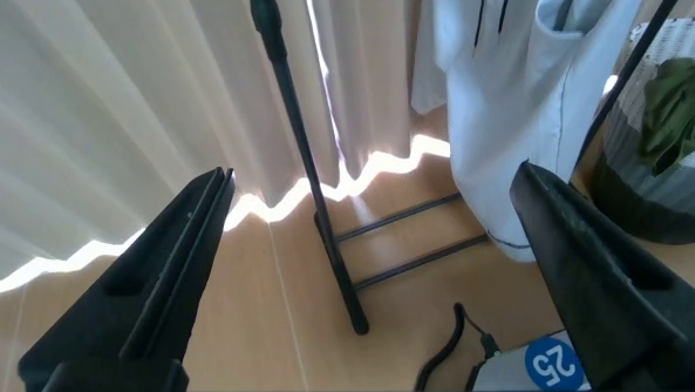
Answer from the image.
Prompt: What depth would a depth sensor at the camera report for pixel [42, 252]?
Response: Approximately 99.8 centimeters.

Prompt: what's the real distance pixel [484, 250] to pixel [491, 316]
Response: roughly 18.4 centimeters

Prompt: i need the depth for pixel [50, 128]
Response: Maybe 71.1 centimeters.

